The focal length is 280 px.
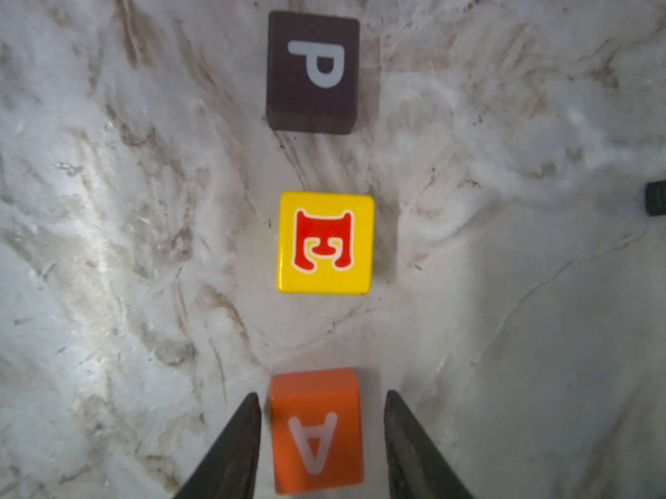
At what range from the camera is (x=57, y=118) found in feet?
0.30

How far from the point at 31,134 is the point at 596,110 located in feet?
0.69

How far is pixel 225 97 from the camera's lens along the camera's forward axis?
0.10 meters

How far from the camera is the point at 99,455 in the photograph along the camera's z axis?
95mm

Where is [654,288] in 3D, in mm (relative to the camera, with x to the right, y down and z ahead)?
(134, 15, 122)

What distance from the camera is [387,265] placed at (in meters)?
0.11

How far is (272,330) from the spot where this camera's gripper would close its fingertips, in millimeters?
30

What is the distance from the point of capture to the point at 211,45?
0.320 ft

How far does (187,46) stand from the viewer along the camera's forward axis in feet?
0.32

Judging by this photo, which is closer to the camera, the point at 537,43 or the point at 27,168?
the point at 27,168

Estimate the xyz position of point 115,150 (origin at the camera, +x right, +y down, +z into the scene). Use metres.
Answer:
(-0.075, -0.032, 0.094)

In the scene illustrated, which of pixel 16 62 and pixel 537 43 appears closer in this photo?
pixel 16 62

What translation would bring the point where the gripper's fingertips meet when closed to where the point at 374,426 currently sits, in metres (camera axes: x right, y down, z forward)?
(0.019, 0.013, 0.012)

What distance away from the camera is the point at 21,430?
9.1 cm

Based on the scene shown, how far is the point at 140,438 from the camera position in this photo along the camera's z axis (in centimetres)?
9.6

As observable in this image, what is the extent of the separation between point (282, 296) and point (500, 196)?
0.301 feet

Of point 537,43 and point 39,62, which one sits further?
point 537,43

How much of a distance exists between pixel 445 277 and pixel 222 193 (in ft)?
0.29

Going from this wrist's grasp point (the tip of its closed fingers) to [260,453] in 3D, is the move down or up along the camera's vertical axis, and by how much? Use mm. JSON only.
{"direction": "down", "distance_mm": 20}

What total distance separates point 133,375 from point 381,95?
13.0cm

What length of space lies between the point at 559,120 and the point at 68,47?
183 mm

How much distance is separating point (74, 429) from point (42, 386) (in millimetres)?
18

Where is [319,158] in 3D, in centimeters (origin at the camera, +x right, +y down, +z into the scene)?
(-0.5, -3.1, 10.3)

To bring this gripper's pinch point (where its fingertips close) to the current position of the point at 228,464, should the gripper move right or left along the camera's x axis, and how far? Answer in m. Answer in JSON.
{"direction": "left", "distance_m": 0.021}

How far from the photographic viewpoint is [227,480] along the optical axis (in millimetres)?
64
